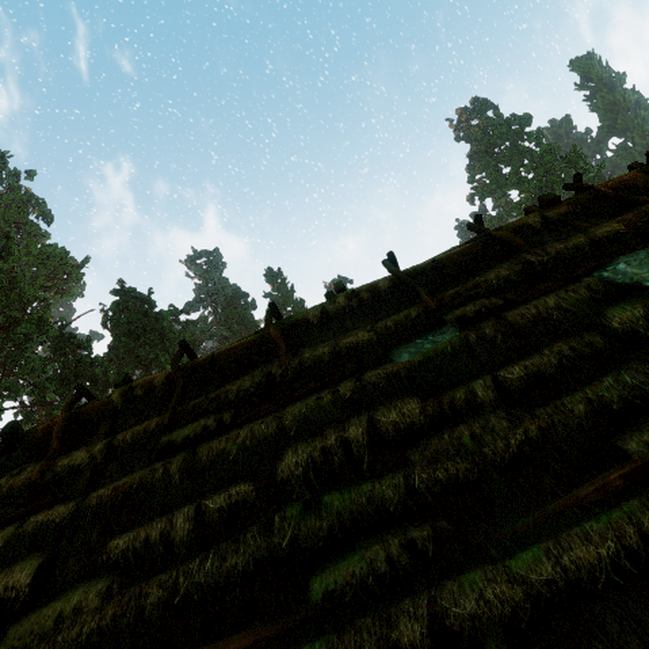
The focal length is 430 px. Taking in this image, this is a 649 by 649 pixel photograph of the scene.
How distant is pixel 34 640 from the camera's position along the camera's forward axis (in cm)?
403

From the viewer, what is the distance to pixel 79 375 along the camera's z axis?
4189 centimetres

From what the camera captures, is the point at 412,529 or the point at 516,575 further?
the point at 412,529

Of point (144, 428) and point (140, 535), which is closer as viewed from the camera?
point (140, 535)

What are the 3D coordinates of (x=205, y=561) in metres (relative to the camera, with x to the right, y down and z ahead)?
(-1.02, 2.04, 3.96)

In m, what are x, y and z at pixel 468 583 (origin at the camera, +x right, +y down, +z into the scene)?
(0.96, 1.70, 2.92)

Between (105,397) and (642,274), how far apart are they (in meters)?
8.11

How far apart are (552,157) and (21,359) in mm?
73801

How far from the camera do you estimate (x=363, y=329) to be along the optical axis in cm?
626

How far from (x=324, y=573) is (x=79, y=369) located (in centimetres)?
4445

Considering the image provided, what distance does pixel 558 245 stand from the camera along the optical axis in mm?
6101

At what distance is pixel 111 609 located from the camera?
4019 mm

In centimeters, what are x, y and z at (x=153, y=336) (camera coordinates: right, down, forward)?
(-1816, 114, 4772)

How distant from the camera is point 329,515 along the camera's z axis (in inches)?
153

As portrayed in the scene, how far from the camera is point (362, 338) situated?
611 cm

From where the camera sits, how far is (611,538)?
9.16ft

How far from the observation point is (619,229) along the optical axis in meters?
5.91

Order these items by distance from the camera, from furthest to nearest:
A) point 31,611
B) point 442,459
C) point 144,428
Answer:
point 144,428, point 31,611, point 442,459

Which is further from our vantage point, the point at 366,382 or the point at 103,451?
the point at 103,451

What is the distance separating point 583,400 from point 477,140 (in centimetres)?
8361

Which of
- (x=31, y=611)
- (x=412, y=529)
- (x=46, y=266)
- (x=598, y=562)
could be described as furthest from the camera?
(x=46, y=266)

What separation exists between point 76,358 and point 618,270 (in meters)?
46.3

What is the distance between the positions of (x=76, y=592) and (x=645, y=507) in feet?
15.9
